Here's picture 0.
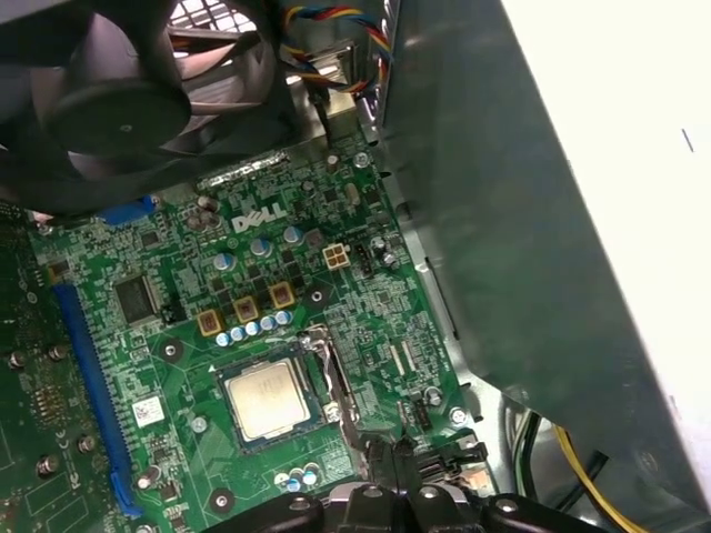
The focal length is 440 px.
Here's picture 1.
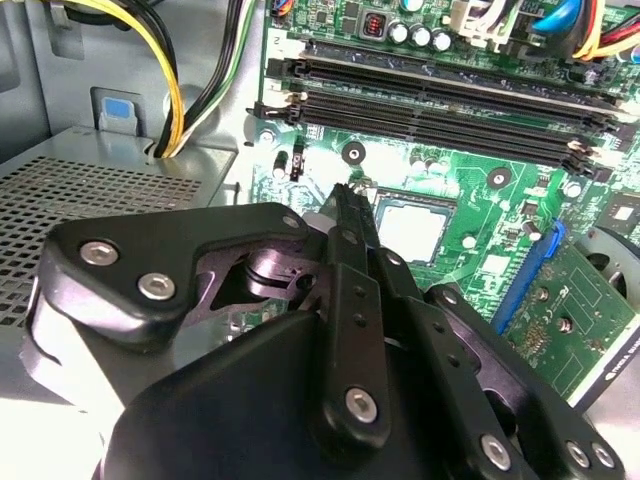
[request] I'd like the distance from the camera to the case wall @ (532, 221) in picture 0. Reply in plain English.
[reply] Measured from the camera, the case wall @ (532, 221) in picture 0 is 97mm away.
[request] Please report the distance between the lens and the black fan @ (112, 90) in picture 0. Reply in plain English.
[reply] The distance from the camera to the black fan @ (112, 90) in picture 0 is 105mm.
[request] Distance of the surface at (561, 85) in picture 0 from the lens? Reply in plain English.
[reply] The camera is separated from the surface at (561, 85) in picture 0 by 76mm.
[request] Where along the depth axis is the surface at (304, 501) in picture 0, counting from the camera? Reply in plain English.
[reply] The camera is separated from the surface at (304, 501) in picture 0 by 95mm.
